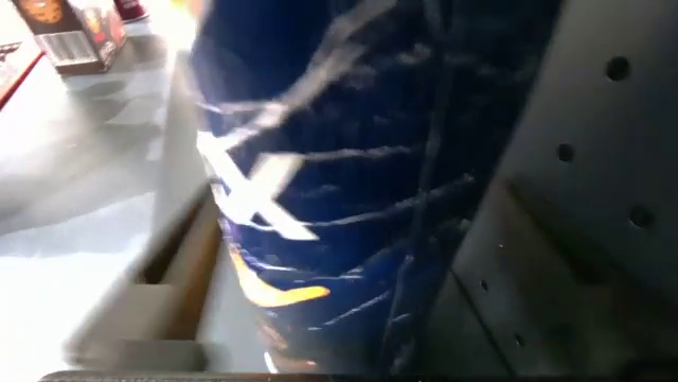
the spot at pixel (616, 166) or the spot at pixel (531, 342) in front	The spot at pixel (616, 166)
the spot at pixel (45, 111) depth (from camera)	293 mm
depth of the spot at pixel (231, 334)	163 mm
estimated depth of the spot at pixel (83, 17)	301 mm
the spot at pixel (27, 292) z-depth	178 mm
